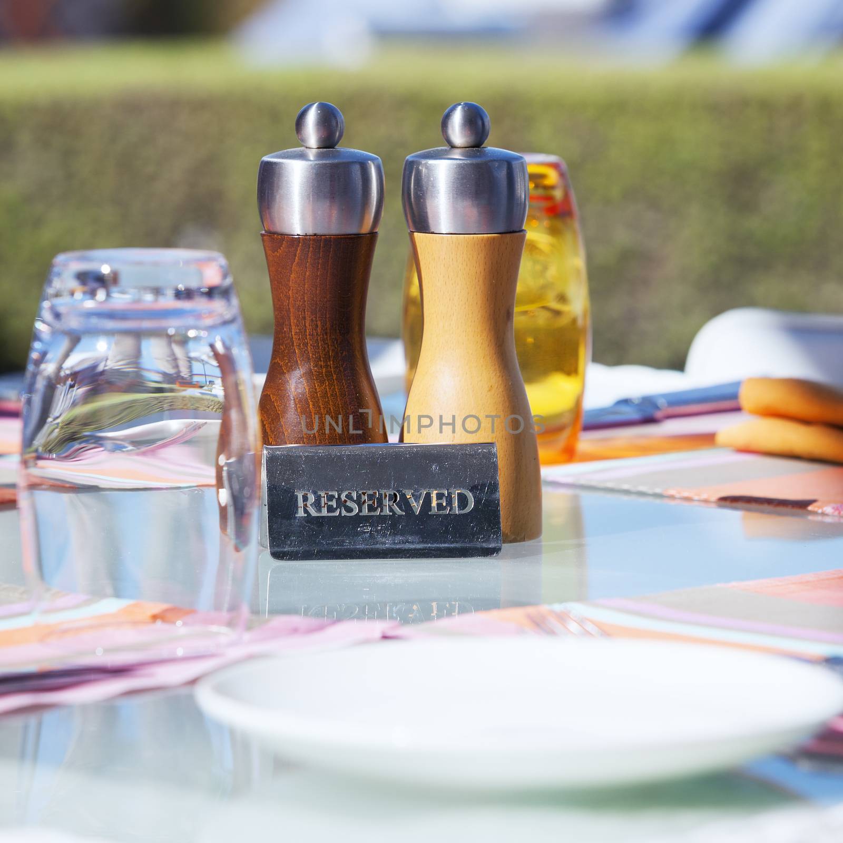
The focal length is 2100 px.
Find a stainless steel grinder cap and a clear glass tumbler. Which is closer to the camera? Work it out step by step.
Stainless steel grinder cap: at (466, 180), depth ~ 78.6 cm
Clear glass tumbler: at (140, 454), depth ~ 70.9 cm
Compare the depths: 70.9 < 78.6
Closer: clear glass tumbler
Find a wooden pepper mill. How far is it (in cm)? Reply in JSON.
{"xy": [473, 305], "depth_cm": 82.0}
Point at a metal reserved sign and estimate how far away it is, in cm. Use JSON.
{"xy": [381, 501], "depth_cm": 78.6}
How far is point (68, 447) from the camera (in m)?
0.680
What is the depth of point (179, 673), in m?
0.641
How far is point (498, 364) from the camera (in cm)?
82.3
